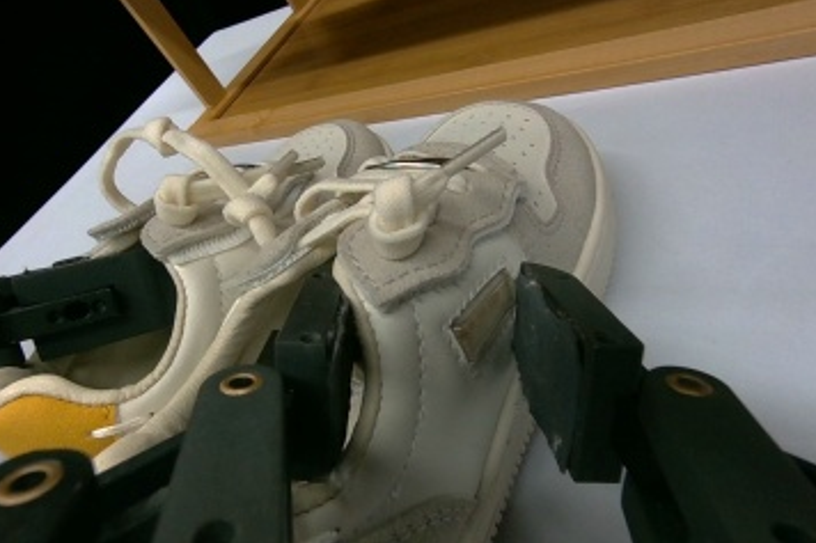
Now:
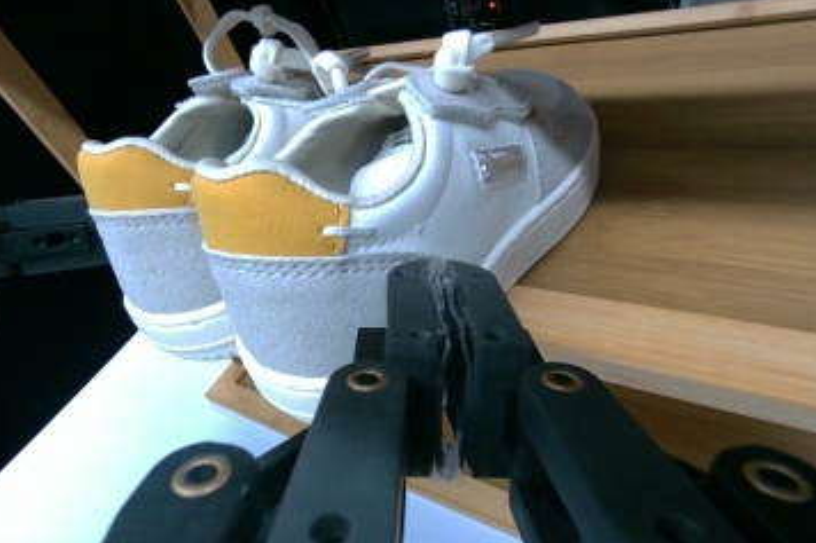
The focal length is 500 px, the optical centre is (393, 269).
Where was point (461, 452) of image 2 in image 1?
on the gripper
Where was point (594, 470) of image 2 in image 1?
on the gripper
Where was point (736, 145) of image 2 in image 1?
out of view
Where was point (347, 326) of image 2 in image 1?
out of view
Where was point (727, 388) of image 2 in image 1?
out of view
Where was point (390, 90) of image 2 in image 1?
moved
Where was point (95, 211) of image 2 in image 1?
moved
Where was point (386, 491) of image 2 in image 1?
on the gripper
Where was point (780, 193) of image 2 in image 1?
out of view
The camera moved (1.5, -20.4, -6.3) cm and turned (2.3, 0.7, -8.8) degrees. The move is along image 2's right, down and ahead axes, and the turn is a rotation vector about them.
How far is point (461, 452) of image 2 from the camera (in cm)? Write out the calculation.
Same point in image 1: it moves with the camera, so can't triangulate
Depth ≈ 8.2 cm
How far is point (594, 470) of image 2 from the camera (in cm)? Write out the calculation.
Same point in image 1: it moves with the camera, so can't triangulate
Depth ≈ 5.5 cm
